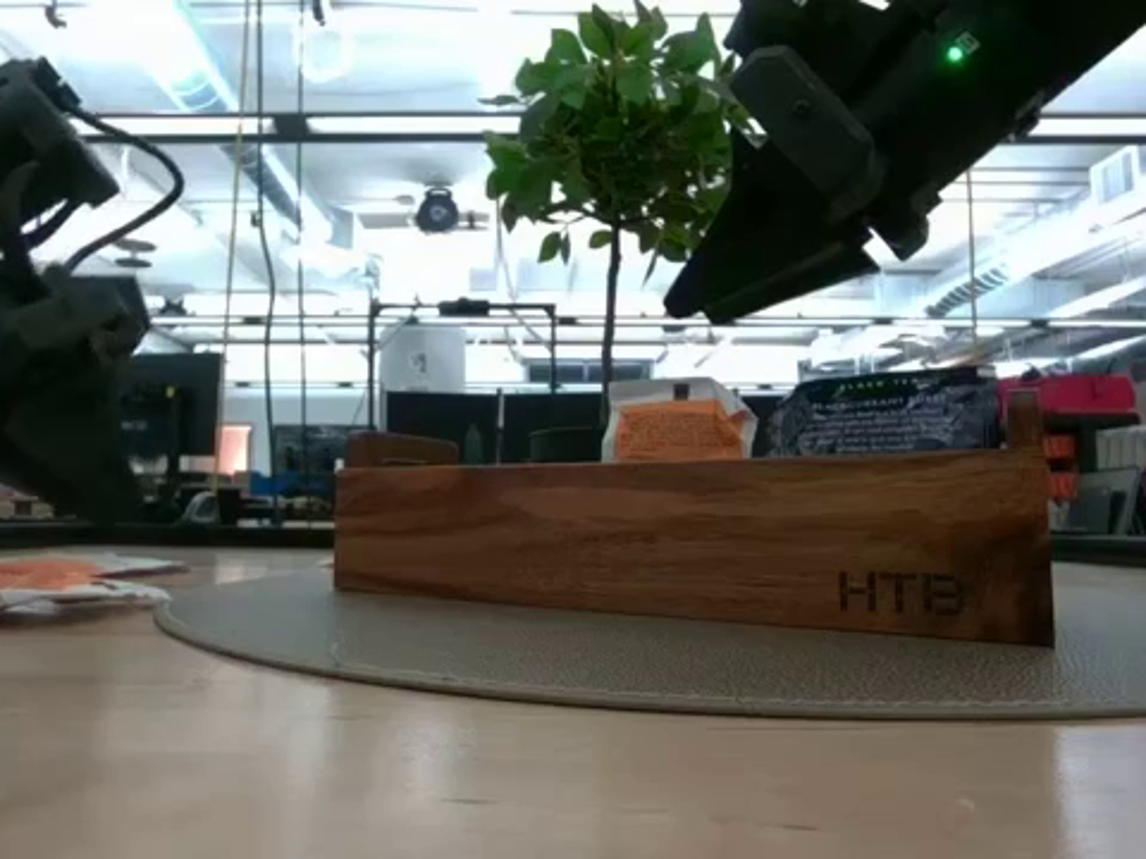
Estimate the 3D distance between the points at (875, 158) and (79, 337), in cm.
32.5
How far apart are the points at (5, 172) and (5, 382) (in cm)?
11.7
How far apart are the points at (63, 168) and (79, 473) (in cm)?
15.6
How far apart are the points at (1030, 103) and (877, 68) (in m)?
0.05
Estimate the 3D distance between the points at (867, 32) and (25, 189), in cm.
39.2
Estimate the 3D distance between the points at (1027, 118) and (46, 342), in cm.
40.1
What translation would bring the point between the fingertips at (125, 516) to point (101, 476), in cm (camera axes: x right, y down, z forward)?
0.2, -2.4, -2.8
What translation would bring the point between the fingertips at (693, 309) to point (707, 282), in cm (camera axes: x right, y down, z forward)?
-0.3, -0.5, -3.8
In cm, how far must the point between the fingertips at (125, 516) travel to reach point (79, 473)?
4.4
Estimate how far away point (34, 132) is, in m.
0.38
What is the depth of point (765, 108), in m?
0.24
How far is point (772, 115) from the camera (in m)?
0.24
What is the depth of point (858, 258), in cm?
34.8
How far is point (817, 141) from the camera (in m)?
0.24
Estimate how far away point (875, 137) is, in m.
0.23
